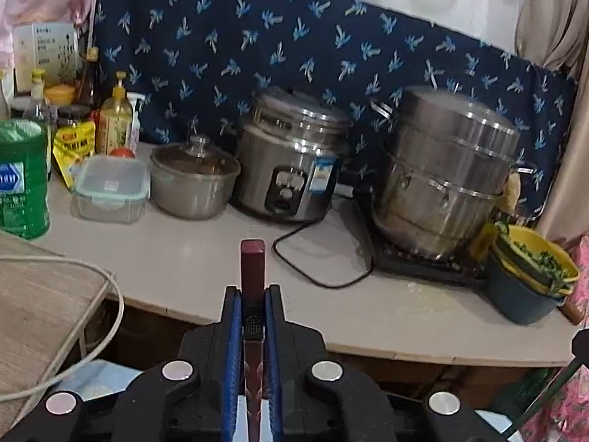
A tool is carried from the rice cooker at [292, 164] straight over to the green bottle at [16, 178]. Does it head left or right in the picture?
left
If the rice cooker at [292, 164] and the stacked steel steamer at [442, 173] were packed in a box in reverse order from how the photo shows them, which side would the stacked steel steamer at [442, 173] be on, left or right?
left
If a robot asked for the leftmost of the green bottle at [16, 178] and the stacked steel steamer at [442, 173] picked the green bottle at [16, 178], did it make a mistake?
no
